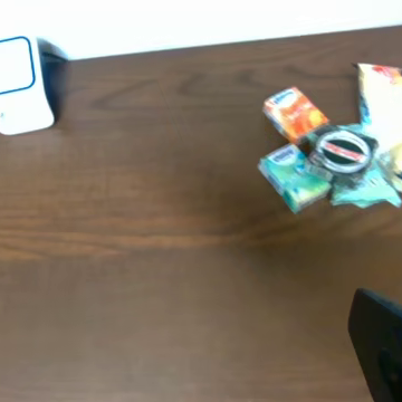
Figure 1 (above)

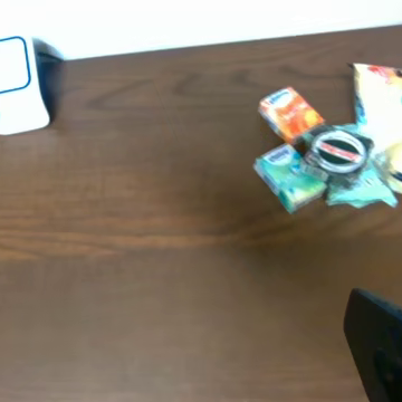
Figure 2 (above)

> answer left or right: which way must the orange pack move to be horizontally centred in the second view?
left
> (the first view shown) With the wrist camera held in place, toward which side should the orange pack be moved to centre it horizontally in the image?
left
